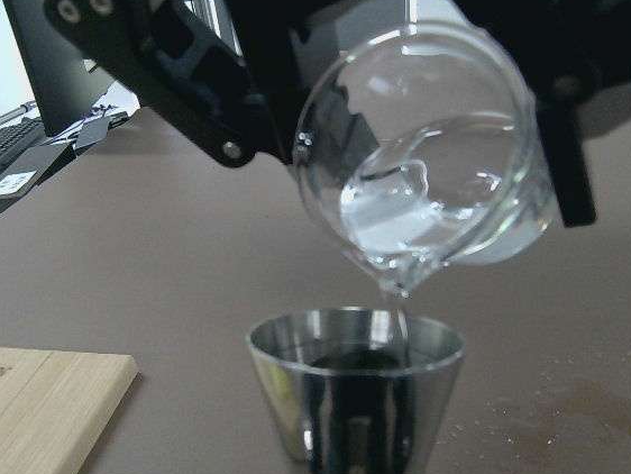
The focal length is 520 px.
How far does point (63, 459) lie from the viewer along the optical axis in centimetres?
29.4

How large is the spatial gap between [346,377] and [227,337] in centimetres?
31.1

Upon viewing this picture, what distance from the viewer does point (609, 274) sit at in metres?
0.415

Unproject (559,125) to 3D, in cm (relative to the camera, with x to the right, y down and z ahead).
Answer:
(4.9, -2.2, 10.6)

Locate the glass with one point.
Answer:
(427,158)

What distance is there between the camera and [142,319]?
1.396 feet

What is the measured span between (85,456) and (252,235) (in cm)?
26.4

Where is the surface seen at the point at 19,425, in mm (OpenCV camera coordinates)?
(-183, 117, 318)

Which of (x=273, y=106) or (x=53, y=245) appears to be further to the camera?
(x=53, y=245)

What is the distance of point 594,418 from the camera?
0.303 metres

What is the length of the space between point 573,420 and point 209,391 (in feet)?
0.739

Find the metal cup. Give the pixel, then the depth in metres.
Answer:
[356,400], 0.099 metres

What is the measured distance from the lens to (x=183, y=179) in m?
0.669

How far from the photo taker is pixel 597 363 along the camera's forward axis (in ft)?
1.110

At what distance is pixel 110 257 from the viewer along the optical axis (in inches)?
20.35

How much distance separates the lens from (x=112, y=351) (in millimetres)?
395

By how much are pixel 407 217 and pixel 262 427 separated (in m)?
0.243

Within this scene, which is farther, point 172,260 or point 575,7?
point 172,260

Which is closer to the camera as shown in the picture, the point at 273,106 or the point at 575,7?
the point at 575,7
